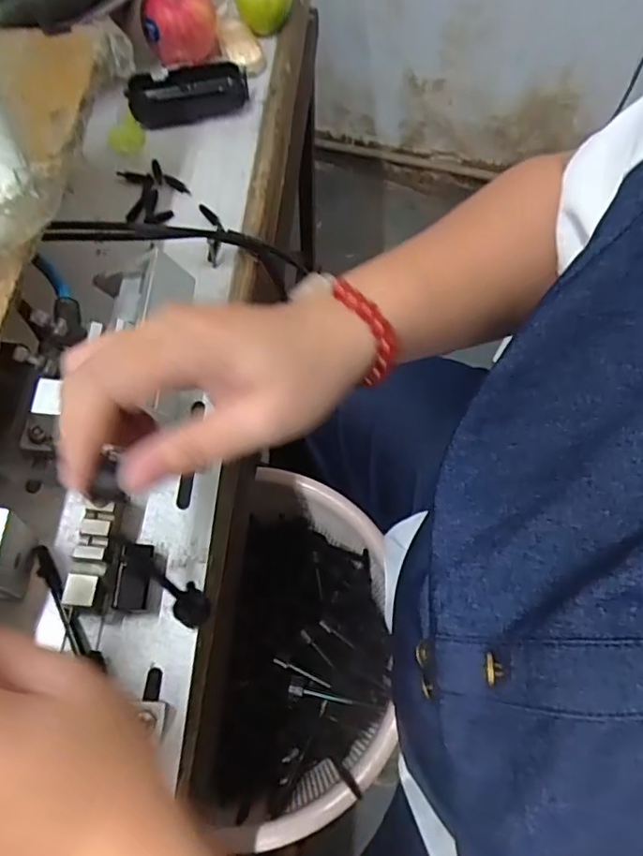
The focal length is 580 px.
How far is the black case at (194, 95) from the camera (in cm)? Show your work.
Endpoints: (128, 104), (248, 86)
Real size ≈ 11.7 cm
Size in pixels = √((248 - 128)² + (104 - 86)²) = 121 px
Depth = focal length × real size / size in pixels = 580 × 11.7 / 121 = 56.1 cm
